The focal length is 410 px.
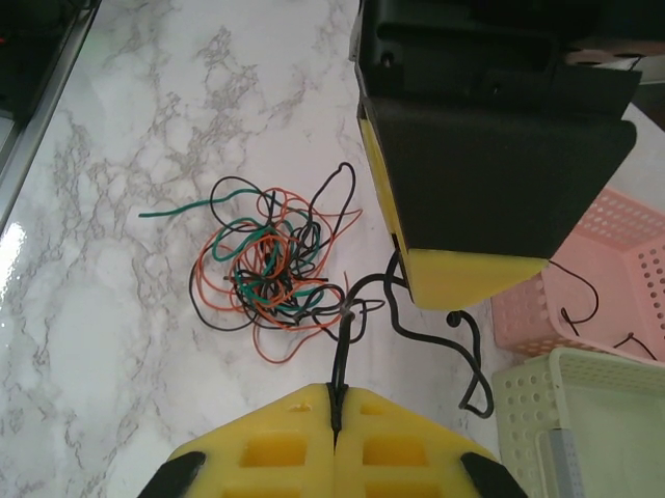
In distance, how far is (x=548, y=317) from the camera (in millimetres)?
358

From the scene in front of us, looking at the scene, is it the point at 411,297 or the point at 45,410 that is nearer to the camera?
the point at 411,297

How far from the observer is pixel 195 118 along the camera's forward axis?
0.38 m

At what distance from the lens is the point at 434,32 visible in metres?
0.08

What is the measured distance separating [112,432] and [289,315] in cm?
14.2

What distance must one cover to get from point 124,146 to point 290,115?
168 mm

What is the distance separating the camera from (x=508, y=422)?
0.37 meters

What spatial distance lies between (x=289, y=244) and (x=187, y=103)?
0.18 m

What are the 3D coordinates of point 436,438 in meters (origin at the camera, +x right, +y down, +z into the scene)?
(0.017, 0.031, 0.068)

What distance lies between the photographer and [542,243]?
9.9 cm

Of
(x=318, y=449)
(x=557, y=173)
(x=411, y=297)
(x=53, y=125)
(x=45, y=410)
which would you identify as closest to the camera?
(x=318, y=449)

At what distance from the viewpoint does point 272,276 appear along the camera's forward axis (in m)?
0.31

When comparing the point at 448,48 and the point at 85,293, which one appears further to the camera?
the point at 85,293

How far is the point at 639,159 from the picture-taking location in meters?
0.63

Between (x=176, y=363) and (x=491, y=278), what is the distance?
251mm

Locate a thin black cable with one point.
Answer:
(340,352)

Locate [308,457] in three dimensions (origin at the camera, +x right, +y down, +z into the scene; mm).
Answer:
(-4, 32, 63)

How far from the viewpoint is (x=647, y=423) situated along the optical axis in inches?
18.40
